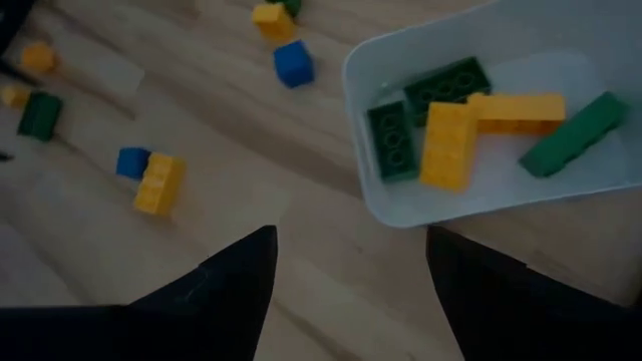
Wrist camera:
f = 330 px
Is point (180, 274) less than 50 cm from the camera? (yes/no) yes
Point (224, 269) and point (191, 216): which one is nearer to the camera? point (224, 269)
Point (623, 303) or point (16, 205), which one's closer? point (623, 303)
